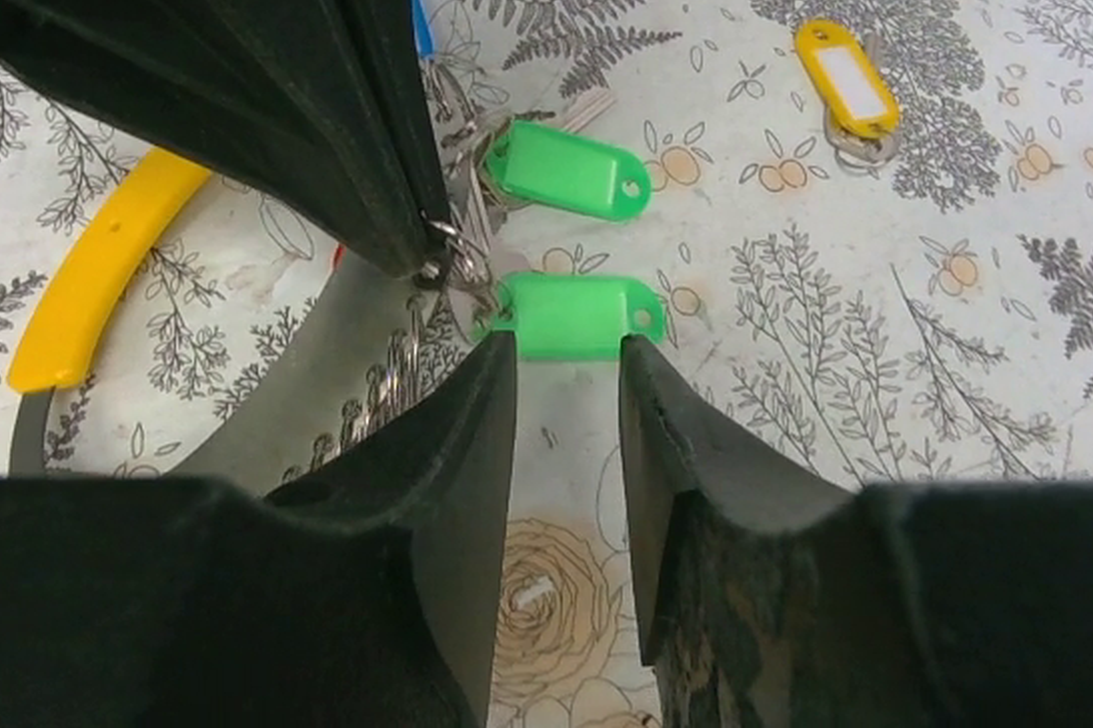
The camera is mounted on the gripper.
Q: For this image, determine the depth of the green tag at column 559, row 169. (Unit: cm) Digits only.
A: 21.7
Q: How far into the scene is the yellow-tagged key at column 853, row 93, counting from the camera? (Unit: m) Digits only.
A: 0.253
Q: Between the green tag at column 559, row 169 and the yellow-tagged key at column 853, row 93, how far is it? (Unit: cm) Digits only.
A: 10.5
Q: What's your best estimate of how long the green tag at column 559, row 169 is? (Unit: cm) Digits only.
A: 4.6
